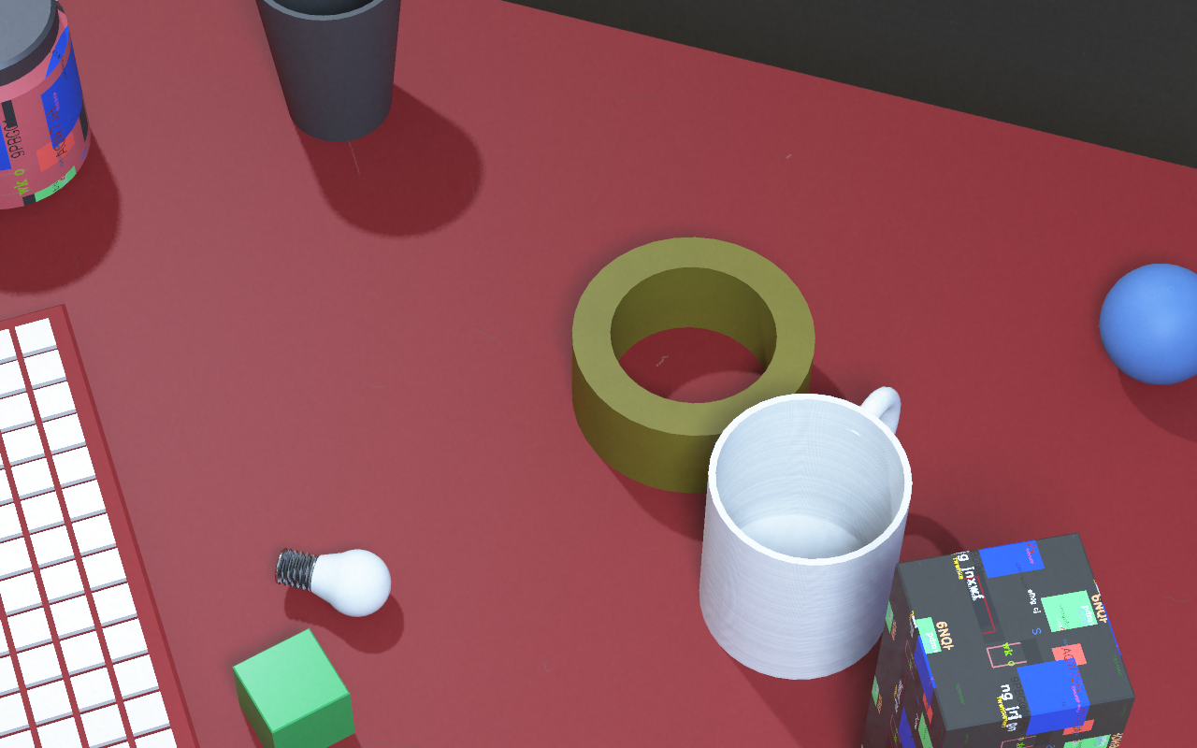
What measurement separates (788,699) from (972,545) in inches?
4.61

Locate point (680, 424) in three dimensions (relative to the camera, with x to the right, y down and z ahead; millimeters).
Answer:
(36, 22, 1282)

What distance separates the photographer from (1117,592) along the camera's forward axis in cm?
129.0

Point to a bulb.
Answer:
[338, 579]

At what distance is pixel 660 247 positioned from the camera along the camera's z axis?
133.7cm

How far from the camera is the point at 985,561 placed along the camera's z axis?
105.7 cm

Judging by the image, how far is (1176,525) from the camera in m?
1.311

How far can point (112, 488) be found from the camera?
1.299 metres

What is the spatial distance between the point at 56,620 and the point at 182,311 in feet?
0.603

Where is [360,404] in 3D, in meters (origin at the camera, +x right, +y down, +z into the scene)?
(-0.111, 0.014, 1.344)

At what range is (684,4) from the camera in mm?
1879

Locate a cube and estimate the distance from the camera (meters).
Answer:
(295, 696), 1.215 meters

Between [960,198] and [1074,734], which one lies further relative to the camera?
[960,198]

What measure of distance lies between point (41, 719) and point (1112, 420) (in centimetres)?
50.8

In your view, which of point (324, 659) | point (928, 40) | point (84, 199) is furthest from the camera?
point (928, 40)

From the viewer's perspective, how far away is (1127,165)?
143.0cm

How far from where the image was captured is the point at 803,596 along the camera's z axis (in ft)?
3.950

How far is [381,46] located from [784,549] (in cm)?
31.3
